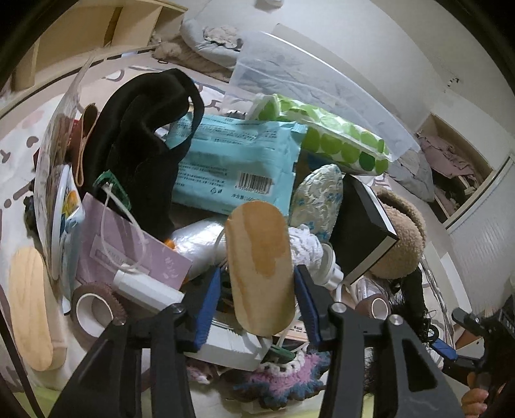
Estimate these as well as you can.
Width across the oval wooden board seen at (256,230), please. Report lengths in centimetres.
3.5 cm
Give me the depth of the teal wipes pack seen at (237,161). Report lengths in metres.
0.153 m
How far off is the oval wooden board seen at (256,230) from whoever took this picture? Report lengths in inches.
4.3 in
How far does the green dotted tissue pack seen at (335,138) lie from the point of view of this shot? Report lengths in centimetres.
18.1 cm
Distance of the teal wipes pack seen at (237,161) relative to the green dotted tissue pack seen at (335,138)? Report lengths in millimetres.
108 mm
